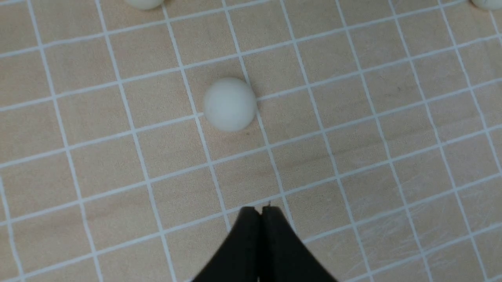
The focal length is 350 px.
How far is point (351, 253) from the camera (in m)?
0.279
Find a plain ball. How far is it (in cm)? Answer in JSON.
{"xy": [230, 103], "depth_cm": 24.7}
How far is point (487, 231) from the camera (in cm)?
30.0
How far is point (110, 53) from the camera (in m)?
0.273
